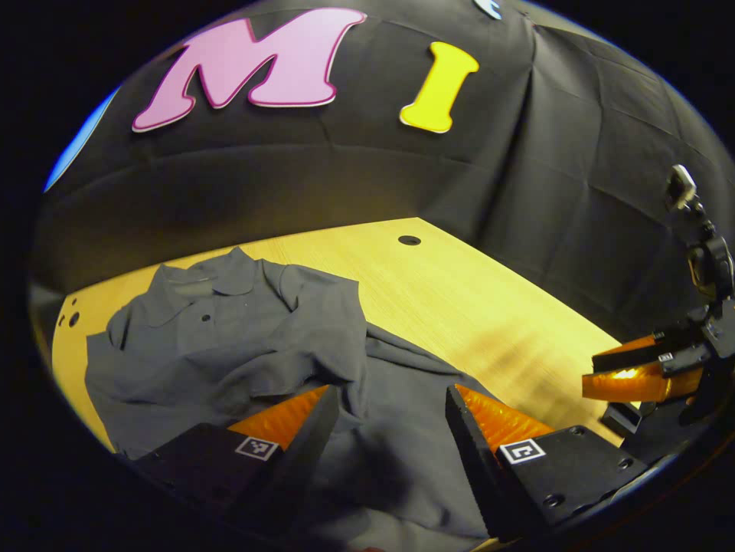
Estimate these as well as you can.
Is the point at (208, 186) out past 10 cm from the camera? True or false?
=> True.
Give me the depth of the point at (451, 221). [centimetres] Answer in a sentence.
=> Looking through the camera, the point at (451, 221) is about 72.3 cm away.
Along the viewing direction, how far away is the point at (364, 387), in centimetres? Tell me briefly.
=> The depth of the point at (364, 387) is 21.3 cm.
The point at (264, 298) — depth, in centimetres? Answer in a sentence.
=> From the lens, the point at (264, 298) is about 34.2 cm away.
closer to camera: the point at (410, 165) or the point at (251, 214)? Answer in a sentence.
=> Comparing how far the point at (410, 165) and the point at (251, 214) are from the camera, the nearer is the point at (251, 214).
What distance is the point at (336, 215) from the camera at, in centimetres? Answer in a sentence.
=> The distance between the lens and the point at (336, 215) is 55.1 cm.
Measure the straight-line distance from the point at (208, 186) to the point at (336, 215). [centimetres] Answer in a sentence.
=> The Euclidean distance from the point at (208, 186) to the point at (336, 215) measures 29.9 cm.
